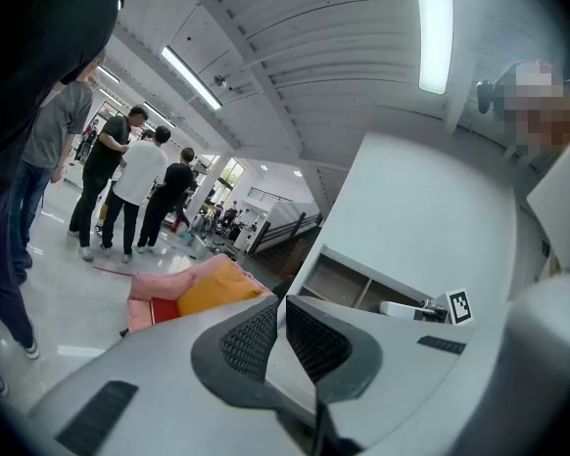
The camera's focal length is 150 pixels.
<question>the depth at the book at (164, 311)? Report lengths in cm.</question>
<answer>67</answer>
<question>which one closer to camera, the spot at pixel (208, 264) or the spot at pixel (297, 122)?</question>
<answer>spot at pixel (208, 264)</answer>
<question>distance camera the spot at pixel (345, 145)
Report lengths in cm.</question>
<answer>195</answer>
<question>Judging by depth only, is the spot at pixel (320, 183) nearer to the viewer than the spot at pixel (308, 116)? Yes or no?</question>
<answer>No</answer>
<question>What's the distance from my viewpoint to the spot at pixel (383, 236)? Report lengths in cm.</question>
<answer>82</answer>
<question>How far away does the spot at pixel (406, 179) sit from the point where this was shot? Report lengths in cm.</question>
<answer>84</answer>
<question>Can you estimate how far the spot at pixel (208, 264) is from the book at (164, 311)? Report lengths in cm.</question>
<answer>47</answer>
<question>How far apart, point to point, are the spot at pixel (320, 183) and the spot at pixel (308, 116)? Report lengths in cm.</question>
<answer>169</answer>
